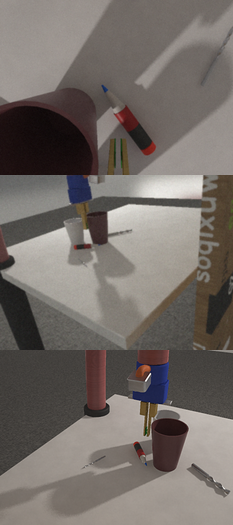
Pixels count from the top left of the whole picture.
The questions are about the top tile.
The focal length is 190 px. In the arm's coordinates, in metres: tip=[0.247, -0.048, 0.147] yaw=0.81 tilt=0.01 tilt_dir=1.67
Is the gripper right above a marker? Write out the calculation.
Marker: at (130, 124)
Going straight down, the gripper lands at: (117, 118)
Gap right in the picture ≈ 0.014 m
Gap up in the picture ≈ 0.000 m
Picture right, in the arm's axes = (cos(yaw), sin(yaw)) = (cos(0.81), sin(0.81)) = (0.689, 0.724)
Picture up, in the arm's axes = (-sin(yaw), cos(yaw)) = (-0.724, 0.689)
Move = gap right × picture right + gap up × picture up = 0.014 × (0.689, 0.724) + 0.000 × (-0.724, 0.689) = (0.010, 0.010) m
New position = tip + move = (0.247, -0.048) + (0.010, 0.010) = (0.257, -0.038) m
Distance to move = √(0.010² + 0.010²) = 0.014 m
Lined up (within 0.02 m)? 0.014 < 0.02, so yes
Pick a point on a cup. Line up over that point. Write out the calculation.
Cup: at (49, 135)
Going straight down, the gripper lands at: (117, 118)
Gap right in the picture ≈ -0.075 m
Gap up in the picture ≈ -0.011 m
Picture right, in the arm's axes = (cos(yaw), sin(yaw)) = (cos(0.81), sin(0.81)) = (0.689, 0.724)
Picture up, in the arm's axes = (-sin(yaw), cos(yaw)) = (-0.724, 0.689)
Move = gap right × picture right + gap up × picture up = -0.075 × (0.689, 0.724) + (-0.011) × (-0.724, 0.689) = (-0.044, -0.062) m
New position = tip + move = (0.247, -0.048) + (-0.044, -0.062) = (0.203, -0.110) m
Distance to move = √((-0.044)² + (-0.062)²) = 0.076 m
Already lined up (within 0.02 m)? 0.076 ≥ 0.02, so no
